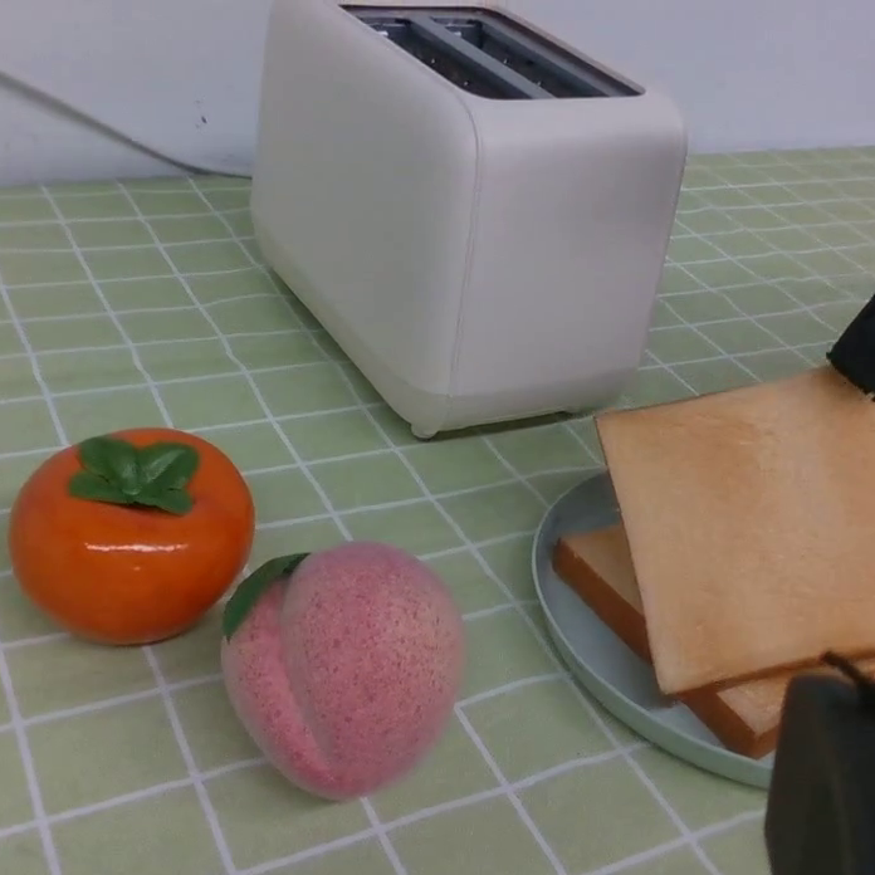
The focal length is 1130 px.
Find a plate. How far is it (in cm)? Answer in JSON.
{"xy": [611, 670], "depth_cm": 42.1}
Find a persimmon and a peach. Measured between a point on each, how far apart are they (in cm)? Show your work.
Persimmon: at (131, 532), depth ~ 37.4 cm
Peach: at (343, 645), depth ~ 33.7 cm
Gap across the image ~ 7.9 cm
Depth gap = 37.4 - 33.7 = 3.7 cm
Distance = sqrt(gap across the image**2 + depth gap**2) = sqrt(7.9**2 + 3.7**2) = 8.7 cm
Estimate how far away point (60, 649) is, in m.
0.402
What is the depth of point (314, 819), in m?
0.361
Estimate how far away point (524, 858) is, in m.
0.362
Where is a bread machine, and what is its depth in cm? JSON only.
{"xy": [467, 174], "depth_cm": 45.3}
